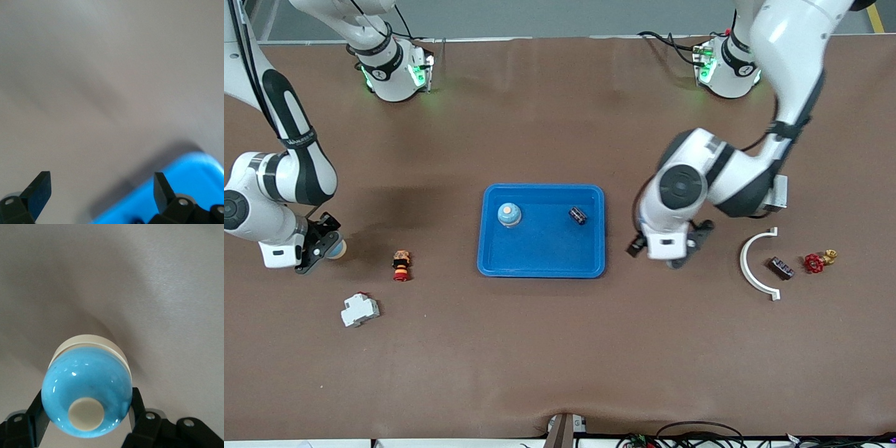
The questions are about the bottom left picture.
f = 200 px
- depth from camera for the blue bell at (88,400)
(Unit: centimetres) Number only.
= 11.1
- Can I get the width of the blue bell at (88,400)? (Unit: centimetres) Number only.
= 5.4
